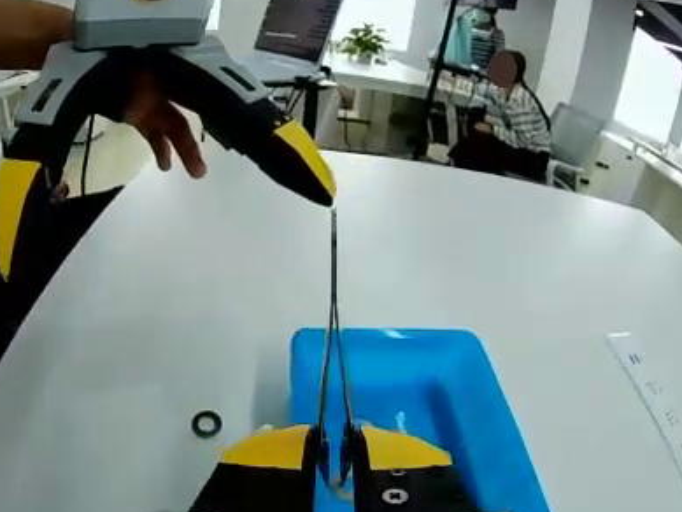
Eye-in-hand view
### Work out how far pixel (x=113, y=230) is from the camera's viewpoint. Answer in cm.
36 cm

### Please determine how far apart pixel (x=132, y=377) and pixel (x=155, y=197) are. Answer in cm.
28 cm

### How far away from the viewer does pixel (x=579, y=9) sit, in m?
2.68 m

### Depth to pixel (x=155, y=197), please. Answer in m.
0.43 m

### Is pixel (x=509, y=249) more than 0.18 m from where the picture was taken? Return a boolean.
true

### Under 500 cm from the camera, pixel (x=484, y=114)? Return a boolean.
true

